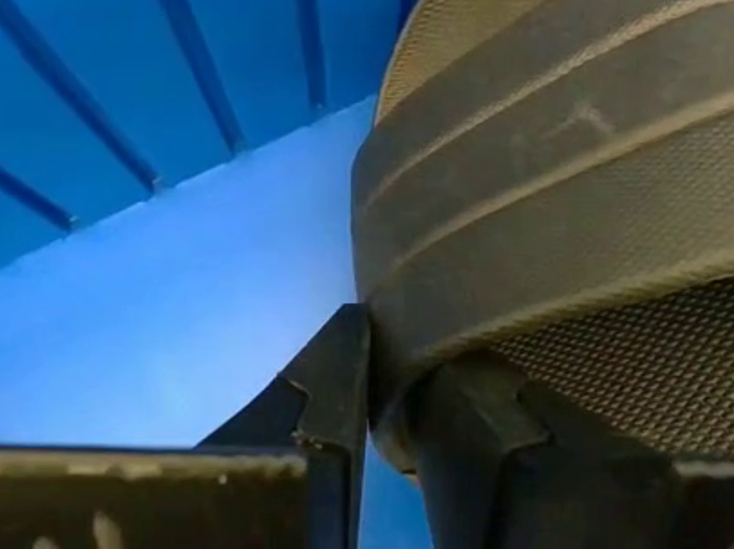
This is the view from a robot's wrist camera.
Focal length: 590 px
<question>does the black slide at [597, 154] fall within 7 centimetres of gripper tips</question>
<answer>yes</answer>
